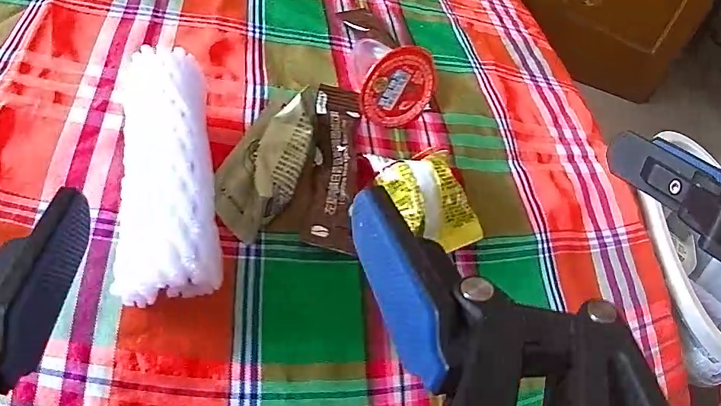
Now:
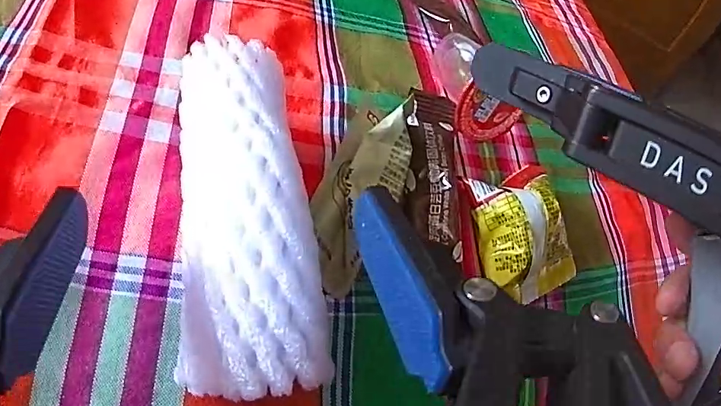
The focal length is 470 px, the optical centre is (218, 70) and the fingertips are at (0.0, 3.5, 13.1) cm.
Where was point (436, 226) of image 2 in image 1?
[335, 190]
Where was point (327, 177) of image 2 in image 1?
[236, 151]
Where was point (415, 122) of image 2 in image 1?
[324, 111]
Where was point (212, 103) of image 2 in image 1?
[144, 101]
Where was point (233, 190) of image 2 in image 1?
[161, 163]
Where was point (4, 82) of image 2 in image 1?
out of view
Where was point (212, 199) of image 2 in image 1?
[145, 168]
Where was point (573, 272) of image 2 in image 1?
[481, 235]
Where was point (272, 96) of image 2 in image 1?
[188, 88]
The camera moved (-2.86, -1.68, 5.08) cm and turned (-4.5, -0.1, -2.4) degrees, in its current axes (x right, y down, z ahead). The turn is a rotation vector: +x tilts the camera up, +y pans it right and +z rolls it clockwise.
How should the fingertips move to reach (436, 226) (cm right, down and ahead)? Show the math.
Same point in image 1: (335, 190)
Lens distortion: too large to triangulate
Estimated depth ≈ 14.8 cm
Right of the camera ≈ 7.8 cm
Down from the camera ≈ 5.5 cm
Offset = (right, down, depth) - fingertips = (7.8, 5.5, 14.8) - (0.0, 3.5, 13.1) = (7.8, 2.0, 1.7) cm
Between the fingers? no
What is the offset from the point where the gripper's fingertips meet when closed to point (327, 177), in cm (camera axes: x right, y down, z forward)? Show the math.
Same point in image 1: (236, 151)
Lens distortion: small
Without the rotation = (236, 151) rotated by (4.5, 0.1, 2.4) degrees = (234, 114)
Parallax in x = 234 - 327 = -93 px
Pixels from centre = 234 - 218 = 16 px
Depth = (focal length * move right - pixels from centre * move ahead) / parallax = (470 * (-2.86) - 16 * 5.08) / (-93) = (-1344.2 - 81.28) / (-93) = -1425.48 / (-93) = 15.3 cm
Right of the camera ≈ 3.7 cm
Down from the camera ≈ 3.6 cm
Offset = (right, down, depth) - fingertips = (3.7, 3.6, 15.3) - (0.0, 3.5, 13.1) = (3.7, 0.1, 2.2) cm
Between the fingers? no
